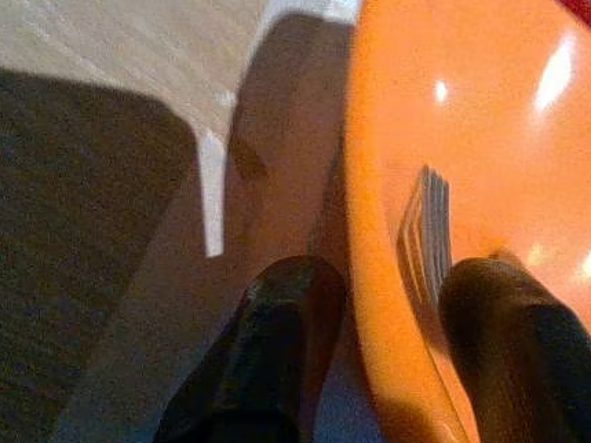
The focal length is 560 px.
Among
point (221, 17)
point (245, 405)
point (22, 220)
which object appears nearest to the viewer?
point (245, 405)

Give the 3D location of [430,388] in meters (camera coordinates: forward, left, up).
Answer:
(0.068, -0.017, -0.021)

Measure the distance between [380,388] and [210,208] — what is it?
6.7 centimetres

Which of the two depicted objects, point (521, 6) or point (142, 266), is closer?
point (142, 266)

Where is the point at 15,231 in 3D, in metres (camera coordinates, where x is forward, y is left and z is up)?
(0.100, 0.048, -0.002)

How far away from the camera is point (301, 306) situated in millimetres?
83

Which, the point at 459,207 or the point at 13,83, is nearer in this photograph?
the point at 13,83

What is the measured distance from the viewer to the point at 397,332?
0.225 ft

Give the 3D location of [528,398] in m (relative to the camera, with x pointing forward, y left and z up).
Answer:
(0.064, -0.028, -0.021)

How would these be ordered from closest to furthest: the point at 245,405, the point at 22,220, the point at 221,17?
1. the point at 245,405
2. the point at 22,220
3. the point at 221,17

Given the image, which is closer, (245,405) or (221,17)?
(245,405)

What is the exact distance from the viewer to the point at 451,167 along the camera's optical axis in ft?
0.54

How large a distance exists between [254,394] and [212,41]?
10.4 centimetres

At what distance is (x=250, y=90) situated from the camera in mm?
146

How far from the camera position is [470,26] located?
0.487ft

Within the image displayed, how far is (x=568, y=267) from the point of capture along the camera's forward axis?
190 millimetres

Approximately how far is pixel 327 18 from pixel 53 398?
13.6 cm

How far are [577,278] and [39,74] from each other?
178 millimetres

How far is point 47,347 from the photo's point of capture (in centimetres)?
9.6

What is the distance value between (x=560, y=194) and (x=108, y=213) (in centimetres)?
14.8

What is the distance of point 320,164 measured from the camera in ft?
0.49

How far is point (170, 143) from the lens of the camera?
125 millimetres

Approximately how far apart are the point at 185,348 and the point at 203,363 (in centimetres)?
3.7
